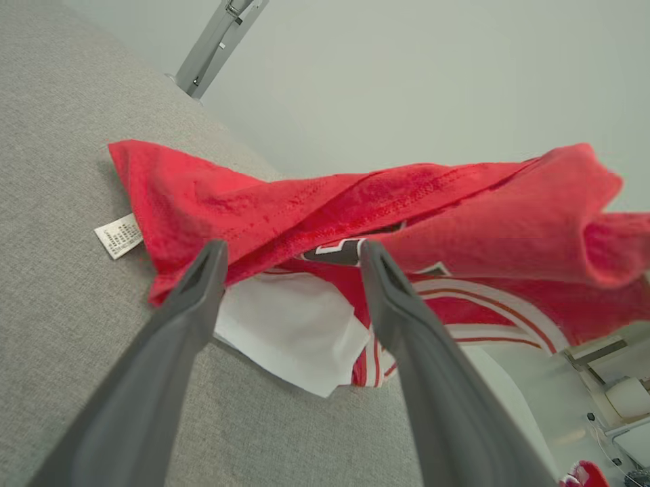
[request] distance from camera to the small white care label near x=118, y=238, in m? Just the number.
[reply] 0.201
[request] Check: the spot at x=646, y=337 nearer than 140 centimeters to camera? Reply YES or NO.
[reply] NO
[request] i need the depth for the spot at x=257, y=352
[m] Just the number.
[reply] 0.228
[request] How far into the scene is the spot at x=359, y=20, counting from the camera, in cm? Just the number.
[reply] 59.4
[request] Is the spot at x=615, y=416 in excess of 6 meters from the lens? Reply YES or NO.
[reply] NO
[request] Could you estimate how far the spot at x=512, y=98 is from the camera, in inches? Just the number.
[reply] 26.1
